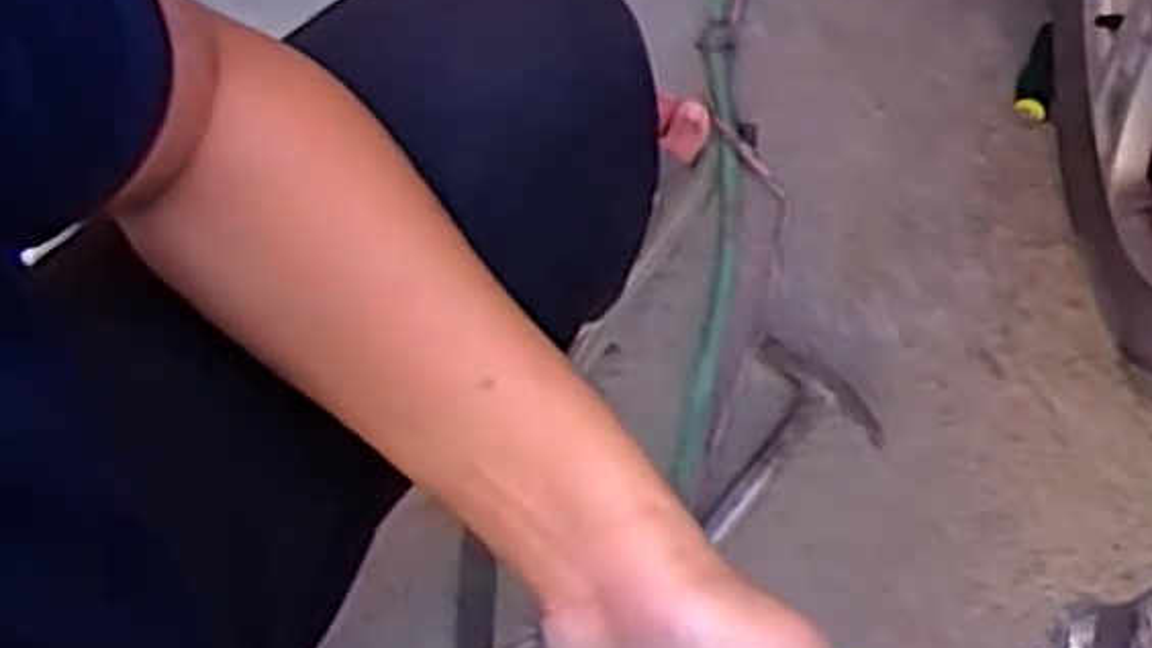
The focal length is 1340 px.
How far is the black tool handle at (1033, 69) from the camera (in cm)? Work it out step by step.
Edges: (1047, 21), (1033, 123)
Physical span ~ 8.4 cm
Apparent span = sqrt((1047 - 1033)**2 + (123 - 21)**2) = 103 px
Depth = focal length * physical span / apparent span = 1340 * 8.4 / 103 = 109.3 cm
